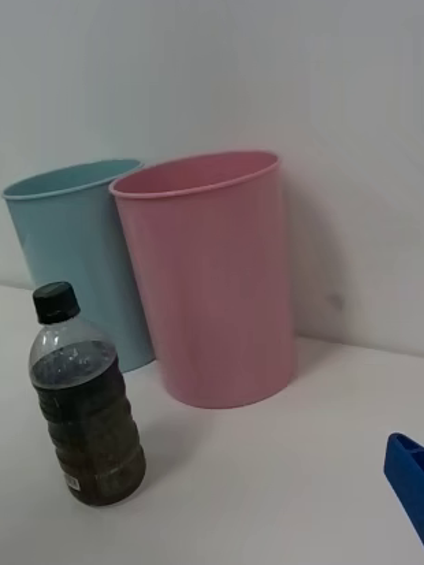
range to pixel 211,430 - 19.7 inches
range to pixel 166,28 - 22.4 inches
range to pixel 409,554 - 13.9 inches
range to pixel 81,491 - 16.7 inches
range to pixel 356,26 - 18.5 inches
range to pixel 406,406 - 19.4 inches
